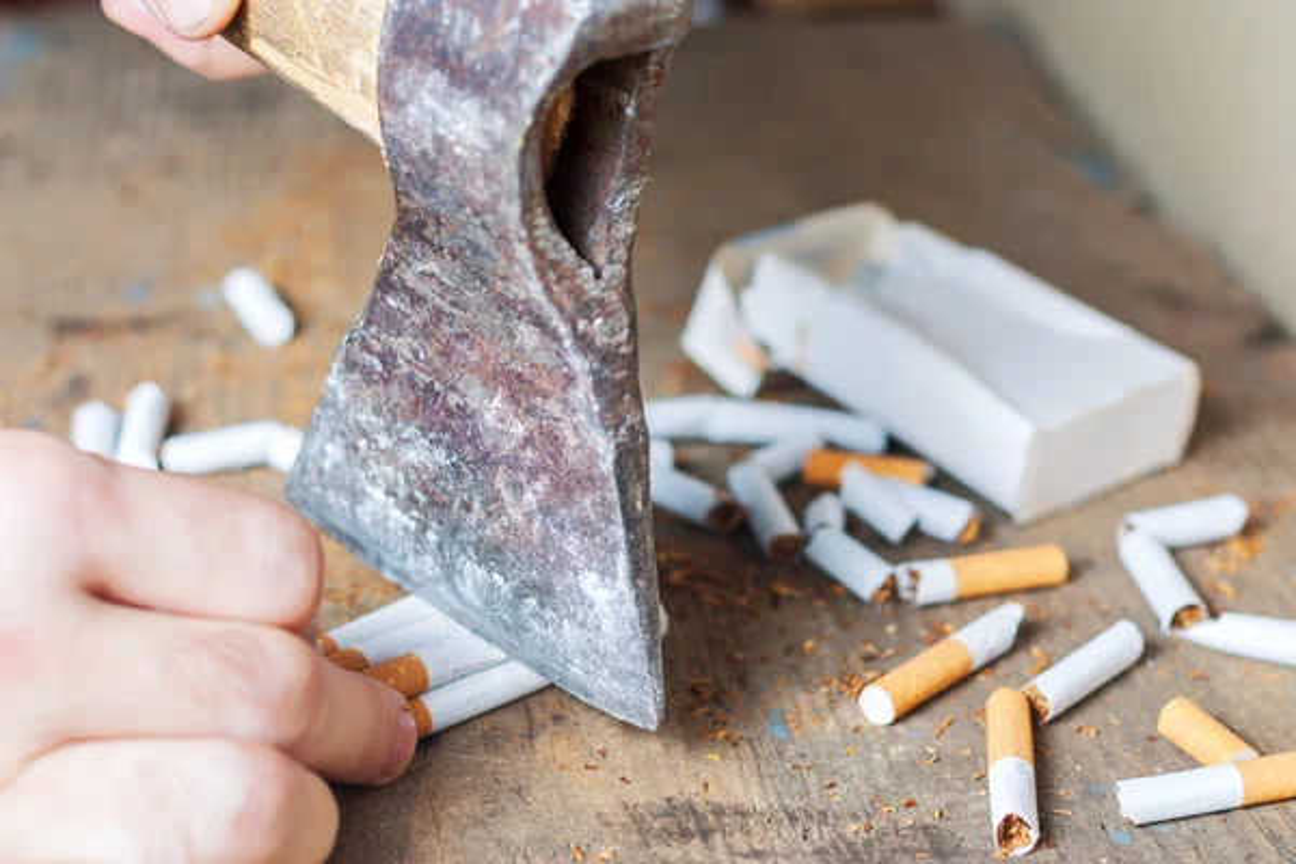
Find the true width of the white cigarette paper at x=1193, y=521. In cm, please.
0.9 cm.

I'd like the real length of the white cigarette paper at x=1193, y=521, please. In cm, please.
2.7 cm.

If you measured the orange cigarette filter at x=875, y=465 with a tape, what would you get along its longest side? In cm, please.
3.0 cm.

